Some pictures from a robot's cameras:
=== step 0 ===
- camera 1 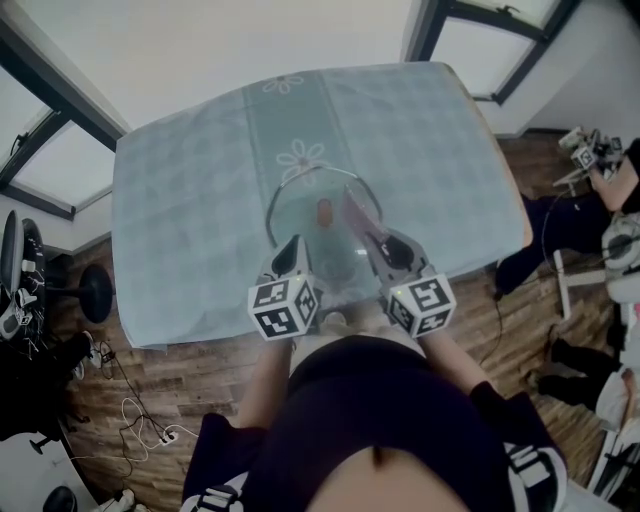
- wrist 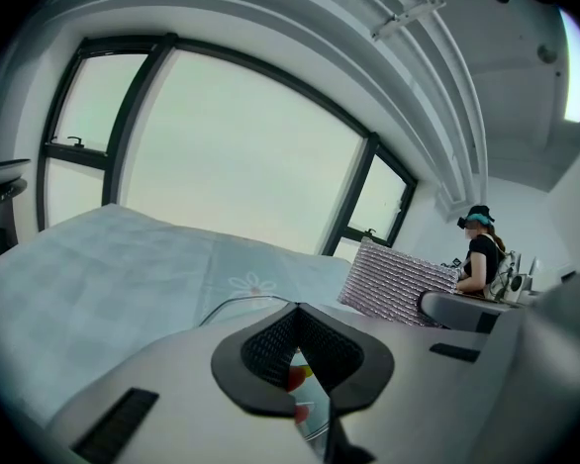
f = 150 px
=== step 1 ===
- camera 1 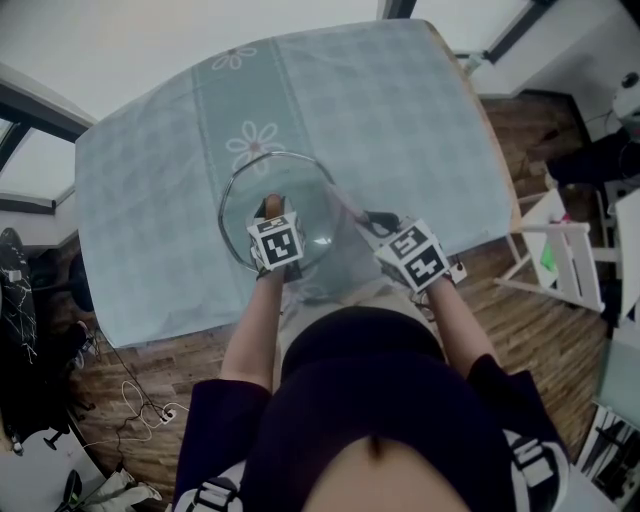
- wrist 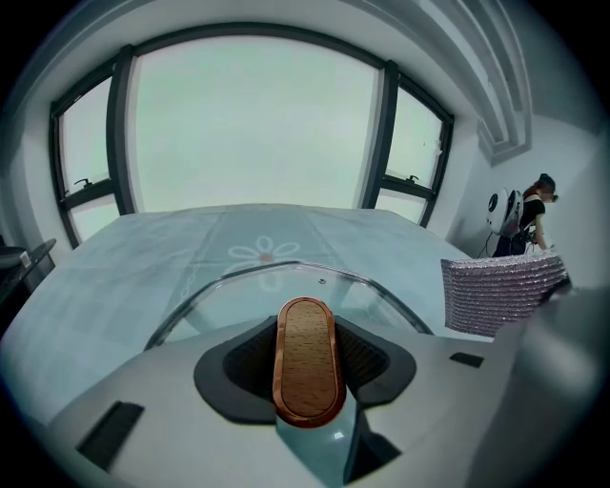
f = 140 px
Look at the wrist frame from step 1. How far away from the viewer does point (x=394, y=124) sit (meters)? 0.71
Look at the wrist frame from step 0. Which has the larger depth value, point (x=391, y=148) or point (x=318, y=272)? point (x=391, y=148)
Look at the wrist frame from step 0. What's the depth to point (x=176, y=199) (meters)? 0.84
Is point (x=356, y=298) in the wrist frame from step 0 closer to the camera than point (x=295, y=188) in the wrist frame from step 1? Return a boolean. True
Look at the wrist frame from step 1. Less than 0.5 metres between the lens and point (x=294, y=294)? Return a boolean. True
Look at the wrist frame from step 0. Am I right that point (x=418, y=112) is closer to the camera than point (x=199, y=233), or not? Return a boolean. False
